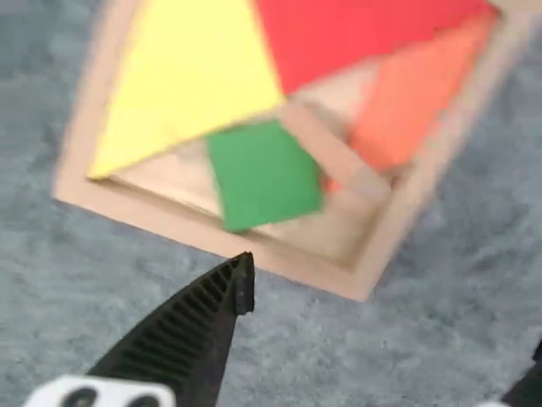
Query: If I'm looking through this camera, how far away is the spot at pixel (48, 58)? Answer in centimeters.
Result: 12.4 centimeters
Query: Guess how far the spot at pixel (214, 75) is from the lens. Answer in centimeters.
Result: 12.1 centimeters
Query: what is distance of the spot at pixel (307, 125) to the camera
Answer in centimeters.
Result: 12.5 centimeters
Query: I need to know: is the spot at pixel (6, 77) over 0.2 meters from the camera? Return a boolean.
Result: false
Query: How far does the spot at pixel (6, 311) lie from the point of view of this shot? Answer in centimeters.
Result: 15.4 centimeters
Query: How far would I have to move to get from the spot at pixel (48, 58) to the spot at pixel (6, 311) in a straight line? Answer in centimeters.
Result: 10.2 centimeters
